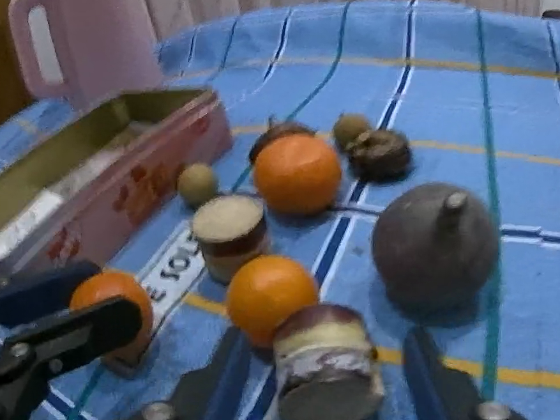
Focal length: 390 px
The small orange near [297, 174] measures 2 inches across.
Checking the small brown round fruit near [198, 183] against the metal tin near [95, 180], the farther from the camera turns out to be the small brown round fruit.
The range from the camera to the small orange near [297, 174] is 8 inches.
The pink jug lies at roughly 15 inches from the camera.
